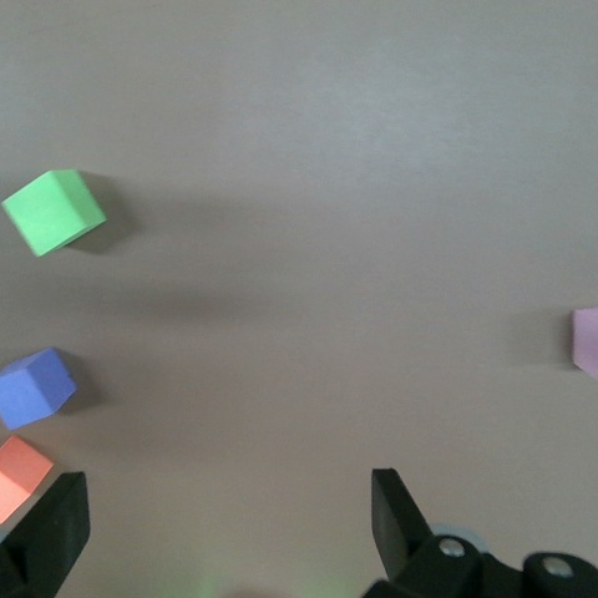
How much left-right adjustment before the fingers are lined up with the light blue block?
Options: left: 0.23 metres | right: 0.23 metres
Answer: left: 0.23 metres
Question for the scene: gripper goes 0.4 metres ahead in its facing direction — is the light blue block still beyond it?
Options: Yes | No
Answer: No
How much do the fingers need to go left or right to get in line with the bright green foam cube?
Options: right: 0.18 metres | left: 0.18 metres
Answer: left: 0.18 metres
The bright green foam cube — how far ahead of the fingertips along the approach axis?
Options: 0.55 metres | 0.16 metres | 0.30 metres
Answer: 0.30 metres
